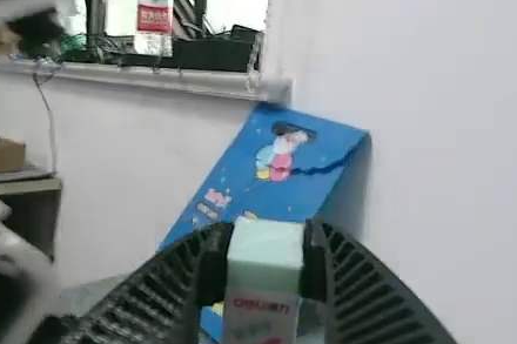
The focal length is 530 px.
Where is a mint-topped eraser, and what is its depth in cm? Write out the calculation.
Pixel: (260, 328)
Endpoints: (223, 313), (298, 318)
Size in pixels = sqrt((298 - 223)**2 + (318 - 313)**2) = 75 px
Real size ~ 1.7 cm
Depth = focal length * real size / size in pixels = 530 * 1.7 / 75 = 12.0 cm
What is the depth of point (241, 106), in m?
0.739
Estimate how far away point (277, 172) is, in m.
0.614
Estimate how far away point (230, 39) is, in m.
0.780
